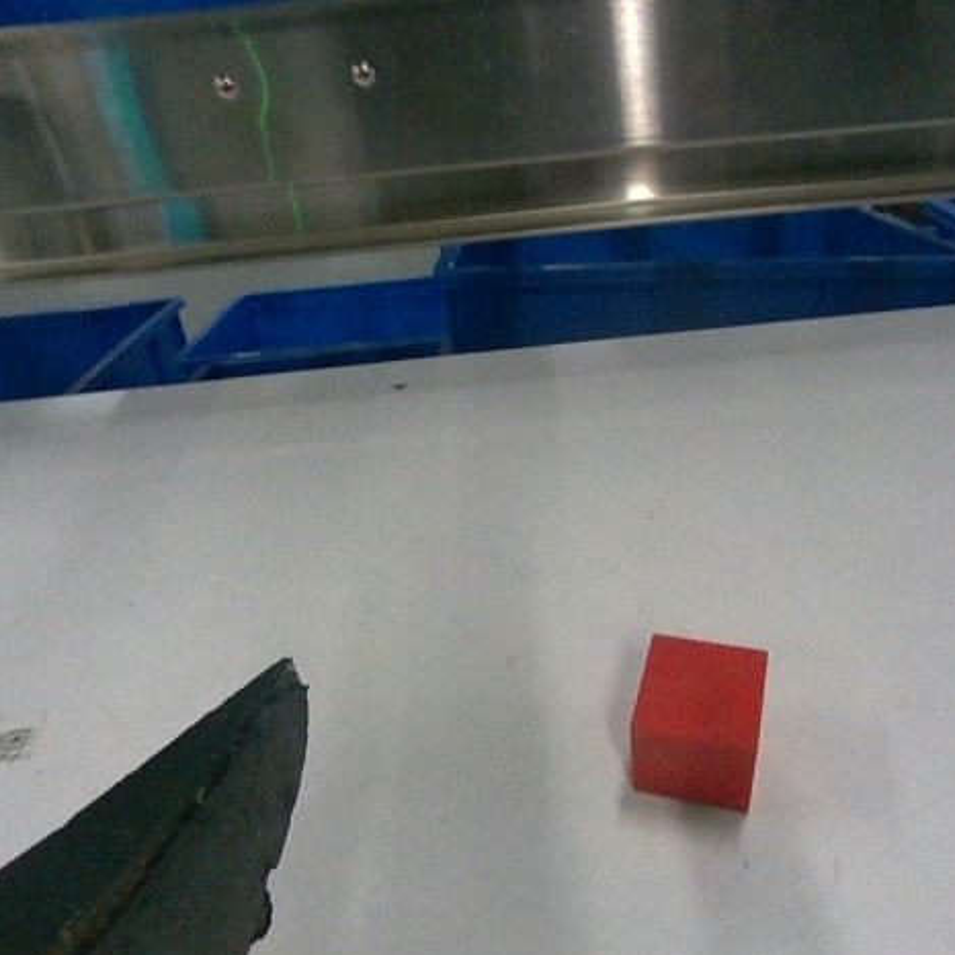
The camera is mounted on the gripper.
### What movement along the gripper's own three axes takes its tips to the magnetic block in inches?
Right by 1.0 inches; down by 3.7 inches; forward by 3.7 inches

